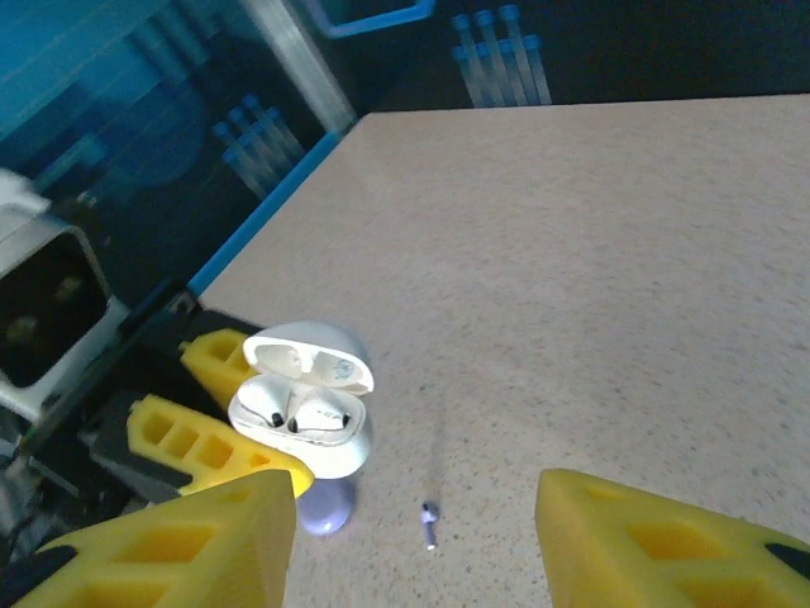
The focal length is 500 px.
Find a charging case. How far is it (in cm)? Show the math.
Pixel: (305, 360)
Opposite edges: (299, 457), (302, 321)
Span in the image = sqrt((302 - 299)^2 + (457 - 321)^2) = 136 px
Real span: about 4.3 cm
Depth = focal length * real span / span in the image = 500 * 4.3 / 136 = 15.8 cm
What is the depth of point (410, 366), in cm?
48.0
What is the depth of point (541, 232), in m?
0.52
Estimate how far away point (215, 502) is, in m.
0.08
